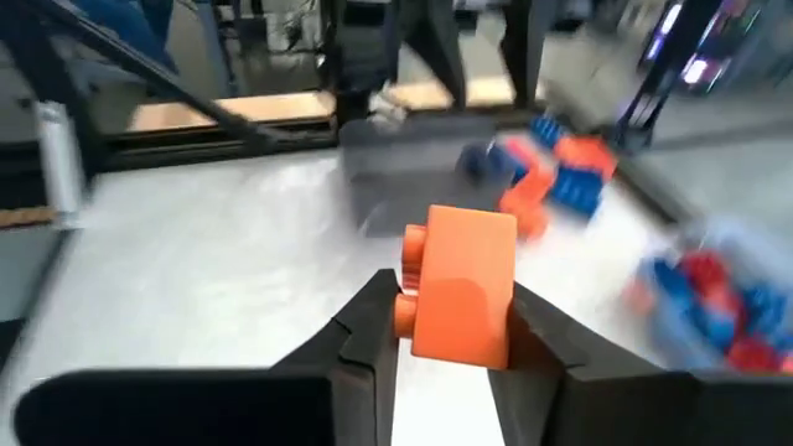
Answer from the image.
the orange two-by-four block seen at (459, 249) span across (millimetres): 25
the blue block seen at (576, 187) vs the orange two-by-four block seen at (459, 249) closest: orange two-by-four block
